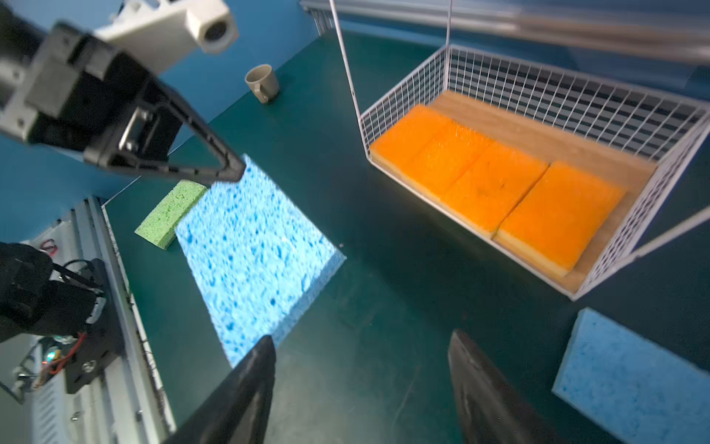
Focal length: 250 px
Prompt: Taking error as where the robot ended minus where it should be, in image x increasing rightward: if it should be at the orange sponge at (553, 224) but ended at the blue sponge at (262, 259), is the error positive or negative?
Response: negative

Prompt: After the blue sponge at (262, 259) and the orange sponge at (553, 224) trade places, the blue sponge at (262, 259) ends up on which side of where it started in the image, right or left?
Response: right

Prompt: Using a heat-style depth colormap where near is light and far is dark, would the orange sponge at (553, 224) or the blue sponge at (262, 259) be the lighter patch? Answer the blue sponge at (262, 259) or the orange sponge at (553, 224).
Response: the blue sponge

